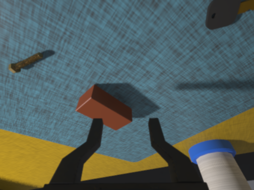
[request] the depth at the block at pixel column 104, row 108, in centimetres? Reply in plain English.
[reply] Around 15.8 cm.
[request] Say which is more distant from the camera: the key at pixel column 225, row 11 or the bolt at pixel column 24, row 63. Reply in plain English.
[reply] I'd go with the bolt.
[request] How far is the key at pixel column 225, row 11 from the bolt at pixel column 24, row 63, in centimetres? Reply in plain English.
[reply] Around 18.8 cm, point to point.
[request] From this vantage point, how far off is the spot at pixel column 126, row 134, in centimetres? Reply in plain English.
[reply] Close to 24.9 cm.
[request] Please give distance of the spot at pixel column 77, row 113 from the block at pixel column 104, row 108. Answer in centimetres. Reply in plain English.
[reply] It's about 6.7 cm.
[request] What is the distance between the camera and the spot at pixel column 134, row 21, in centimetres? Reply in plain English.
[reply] I'd estimate 11.4 cm.
